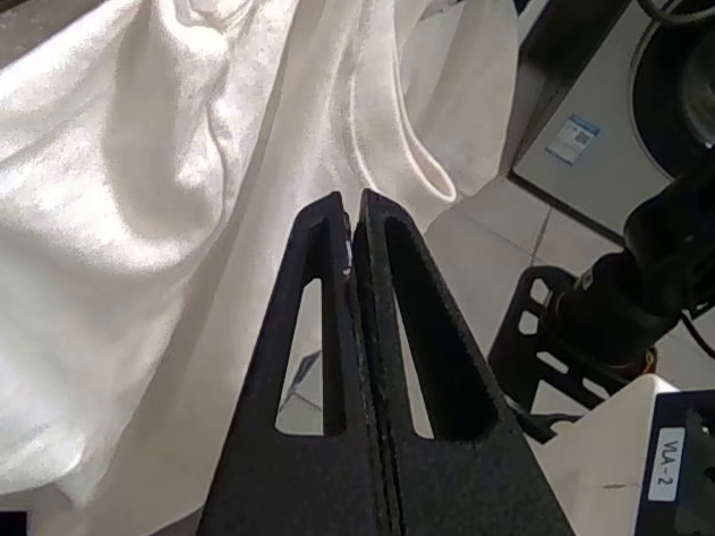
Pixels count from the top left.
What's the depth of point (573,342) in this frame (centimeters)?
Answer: 69.3 centimeters
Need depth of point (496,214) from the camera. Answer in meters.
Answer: 1.591 meters
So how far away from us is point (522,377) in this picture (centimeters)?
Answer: 66.7 centimeters
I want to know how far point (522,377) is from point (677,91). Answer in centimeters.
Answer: 97.6 centimeters
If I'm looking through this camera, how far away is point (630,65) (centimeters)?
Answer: 140.5 centimeters
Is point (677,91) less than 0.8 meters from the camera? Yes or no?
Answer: no
